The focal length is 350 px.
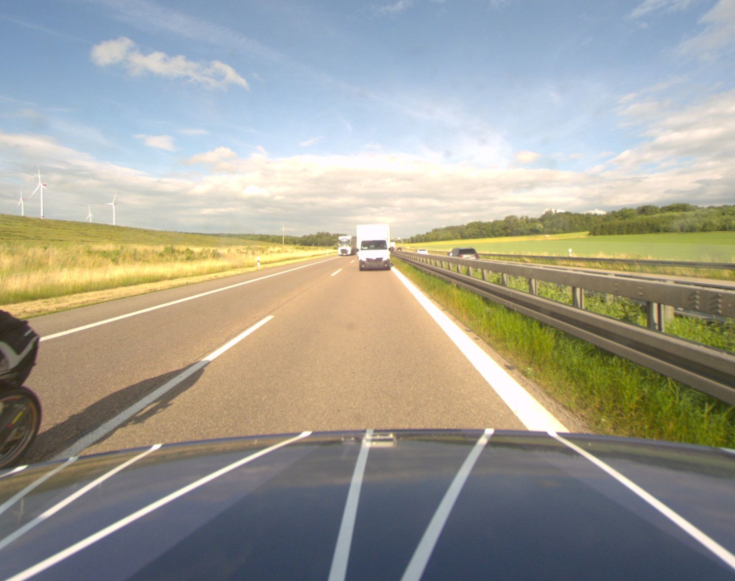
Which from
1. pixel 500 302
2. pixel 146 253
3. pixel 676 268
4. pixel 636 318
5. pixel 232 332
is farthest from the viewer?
pixel 146 253

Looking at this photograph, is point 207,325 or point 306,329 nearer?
point 306,329

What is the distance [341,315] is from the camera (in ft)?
29.1

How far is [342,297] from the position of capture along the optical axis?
11856 millimetres

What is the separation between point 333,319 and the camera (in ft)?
27.4

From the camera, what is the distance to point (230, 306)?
10.8 metres

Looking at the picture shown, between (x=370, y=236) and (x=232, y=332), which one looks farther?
(x=370, y=236)

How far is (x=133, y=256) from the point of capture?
3624 centimetres

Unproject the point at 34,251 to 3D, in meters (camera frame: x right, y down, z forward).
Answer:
(-27.28, -3.26, 29.07)

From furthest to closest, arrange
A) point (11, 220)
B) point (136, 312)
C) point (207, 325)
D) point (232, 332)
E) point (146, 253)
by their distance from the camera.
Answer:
point (11, 220) > point (146, 253) > point (136, 312) > point (207, 325) > point (232, 332)

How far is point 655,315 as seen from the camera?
3109 mm

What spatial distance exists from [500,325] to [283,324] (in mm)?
4595

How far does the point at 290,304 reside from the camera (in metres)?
10.7

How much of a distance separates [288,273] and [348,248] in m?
47.5

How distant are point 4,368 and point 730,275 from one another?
23.3 m

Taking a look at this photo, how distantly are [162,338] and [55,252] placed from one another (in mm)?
33237

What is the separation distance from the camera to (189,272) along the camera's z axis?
24715 millimetres

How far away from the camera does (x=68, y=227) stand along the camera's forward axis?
60.3 meters

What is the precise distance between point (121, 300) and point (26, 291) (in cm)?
363

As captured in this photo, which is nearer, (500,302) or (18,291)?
(500,302)

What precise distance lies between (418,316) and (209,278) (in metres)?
17.6

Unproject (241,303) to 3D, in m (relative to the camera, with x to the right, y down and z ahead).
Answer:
(-3.98, 0.38, 11.33)

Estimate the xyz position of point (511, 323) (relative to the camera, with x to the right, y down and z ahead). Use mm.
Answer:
(2476, 550, 6159)
